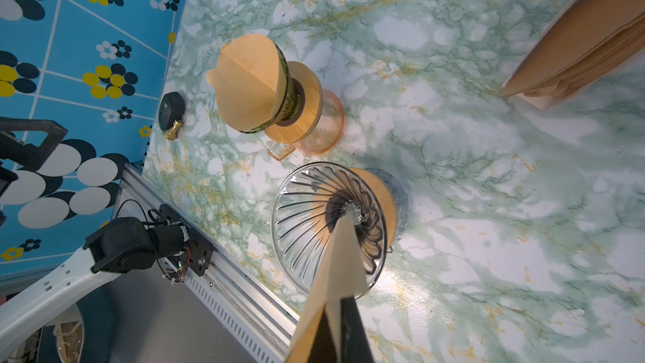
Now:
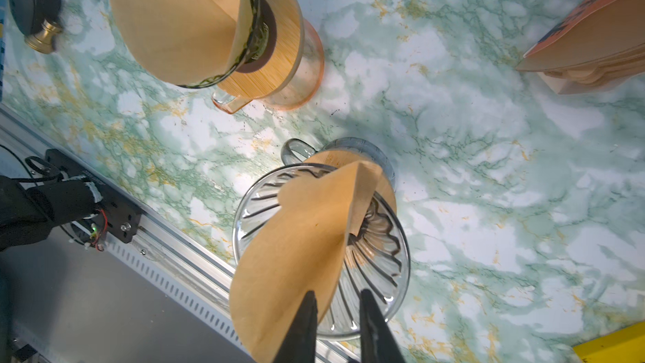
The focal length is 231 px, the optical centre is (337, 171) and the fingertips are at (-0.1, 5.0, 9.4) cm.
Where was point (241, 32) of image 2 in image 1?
[278, 95]
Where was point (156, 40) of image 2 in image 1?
[235, 110]
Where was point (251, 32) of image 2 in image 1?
[284, 95]
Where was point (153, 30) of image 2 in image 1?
[234, 105]
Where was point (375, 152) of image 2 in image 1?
[388, 178]
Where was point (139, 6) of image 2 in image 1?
[228, 94]
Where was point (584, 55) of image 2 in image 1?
[545, 73]
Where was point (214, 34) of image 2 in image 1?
[267, 104]
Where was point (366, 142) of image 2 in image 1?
[381, 170]
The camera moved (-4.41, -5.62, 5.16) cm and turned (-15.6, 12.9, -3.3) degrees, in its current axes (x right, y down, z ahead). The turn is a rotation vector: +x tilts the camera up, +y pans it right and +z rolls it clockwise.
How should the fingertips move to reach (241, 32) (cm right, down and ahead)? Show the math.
Match in image 1: (278, 95)
Lens distortion: small
Without the rotation = (278, 95) rotated by (15.6, -12.9, 3.3) degrees = (211, -2)
Parallax in y = -2 - 32 = -34 px
Pixels from centre = -2 - 171 = -173 px
Depth = (focal length * move down - pixels from centre * move ahead) / parallax = (231 * (-5.62) - (-173) * 5.16) / (-34) = (-1298.22 - (-892.68)) / (-34) = -405.54 / (-34) = 11.9 cm
Right of the camera ≈ -5.1 cm
Down from the camera ≈ -6.7 cm
Offset = (right, down, depth) - fingertips = (-5.1, -6.7, 11.9) - (-0.1, 5.0, 9.4) = (-5.0, -11.7, 2.5) cm
Between the fingers? no
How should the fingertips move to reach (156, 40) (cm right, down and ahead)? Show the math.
Match in image 1: (235, 110)
Lens distortion: small
Without the rotation = (235, 110) rotated by (15.6, -12.9, 3.3) degrees = (151, 9)
Parallax in y = 9 - 40 = -31 px
Pixels from centre = 9 - 171 = -162 px
Depth = (focal length * move down - pixels from centre * move ahead) / parallax = (231 * (-5.62) - (-162) * 5.16) / (-31) = (-1298.22 - (-835.92)) / (-31) = -462.3 / (-31) = 14.9 cm
Right of the camera ≈ -11.8 cm
Down from the camera ≈ -7.9 cm
Offset = (right, down, depth) - fingertips = (-11.8, -7.9, 14.9) - (-0.1, 5.0, 9.4) = (-11.7, -12.9, 5.5) cm
Between the fingers? no
